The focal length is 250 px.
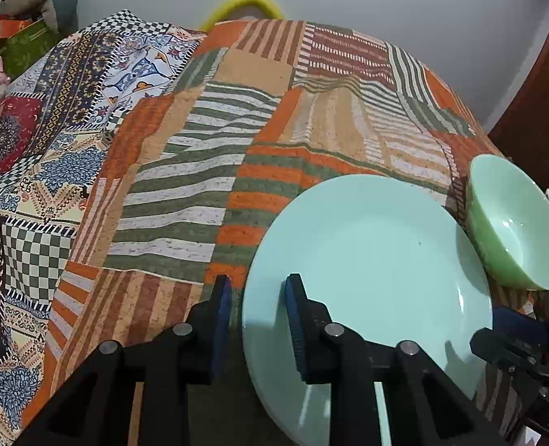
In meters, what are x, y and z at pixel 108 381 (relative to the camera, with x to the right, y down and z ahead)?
(-0.045, 0.044, 0.047)

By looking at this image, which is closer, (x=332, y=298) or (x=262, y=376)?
(x=262, y=376)

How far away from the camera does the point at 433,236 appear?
0.525 feet

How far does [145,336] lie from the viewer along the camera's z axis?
12.1 centimetres

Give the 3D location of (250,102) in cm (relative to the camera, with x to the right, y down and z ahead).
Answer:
(-2.9, -15.2, 28.7)

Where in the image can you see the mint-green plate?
[374, 265]

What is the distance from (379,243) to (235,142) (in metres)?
0.130

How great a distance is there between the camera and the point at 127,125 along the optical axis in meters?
0.273

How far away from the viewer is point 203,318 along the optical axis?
84 mm

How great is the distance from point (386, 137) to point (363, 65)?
0.298m

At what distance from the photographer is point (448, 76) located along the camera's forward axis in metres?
1.180

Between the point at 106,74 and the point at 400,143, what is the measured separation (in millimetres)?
560

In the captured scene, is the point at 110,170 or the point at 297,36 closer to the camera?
the point at 110,170

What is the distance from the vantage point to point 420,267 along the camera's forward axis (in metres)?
0.150

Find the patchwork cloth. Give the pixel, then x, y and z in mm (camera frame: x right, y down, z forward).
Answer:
(195,183), at (-58, -29, 175)

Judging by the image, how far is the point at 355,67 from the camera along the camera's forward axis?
0.395 metres

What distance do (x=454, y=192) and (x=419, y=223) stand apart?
0.072 metres

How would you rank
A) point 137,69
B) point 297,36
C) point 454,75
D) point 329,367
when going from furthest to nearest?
point 454,75 > point 297,36 > point 137,69 > point 329,367

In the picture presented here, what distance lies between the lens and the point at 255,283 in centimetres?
11.3
